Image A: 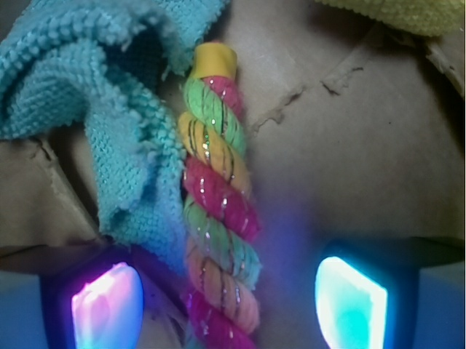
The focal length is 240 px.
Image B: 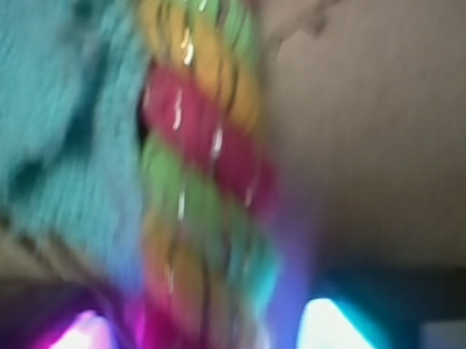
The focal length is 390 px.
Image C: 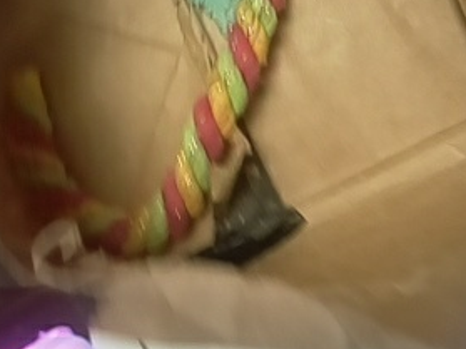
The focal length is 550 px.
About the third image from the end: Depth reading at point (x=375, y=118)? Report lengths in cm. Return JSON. {"result_cm": 7.1}
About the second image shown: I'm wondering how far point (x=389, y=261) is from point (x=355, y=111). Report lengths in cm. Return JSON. {"result_cm": 2.6}
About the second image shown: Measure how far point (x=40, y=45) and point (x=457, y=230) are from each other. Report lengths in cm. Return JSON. {"result_cm": 7.1}
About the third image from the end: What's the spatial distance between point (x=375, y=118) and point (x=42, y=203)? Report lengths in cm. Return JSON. {"result_cm": 10.5}
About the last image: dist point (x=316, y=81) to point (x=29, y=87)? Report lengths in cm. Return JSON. {"result_cm": 12.1}
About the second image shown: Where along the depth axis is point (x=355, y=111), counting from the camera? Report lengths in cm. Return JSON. {"result_cm": 6.5}
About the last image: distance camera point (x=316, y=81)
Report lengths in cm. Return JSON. {"result_cm": 22.9}
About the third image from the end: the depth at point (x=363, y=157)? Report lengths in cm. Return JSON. {"result_cm": 7.1}
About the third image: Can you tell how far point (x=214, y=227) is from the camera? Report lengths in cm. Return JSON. {"result_cm": 22.4}
